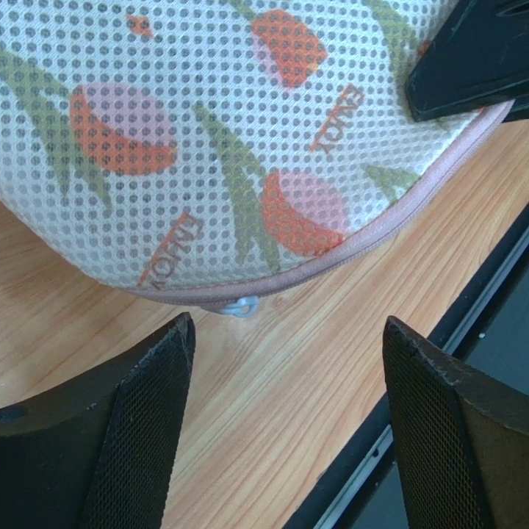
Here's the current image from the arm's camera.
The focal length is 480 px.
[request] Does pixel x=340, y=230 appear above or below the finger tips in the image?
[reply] above
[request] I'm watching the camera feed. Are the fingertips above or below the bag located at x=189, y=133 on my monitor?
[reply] below
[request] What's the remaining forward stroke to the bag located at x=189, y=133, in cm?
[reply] 3.2
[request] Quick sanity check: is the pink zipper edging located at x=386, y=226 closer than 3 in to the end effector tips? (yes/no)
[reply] yes
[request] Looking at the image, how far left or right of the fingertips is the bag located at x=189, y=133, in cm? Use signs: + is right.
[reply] -2.7
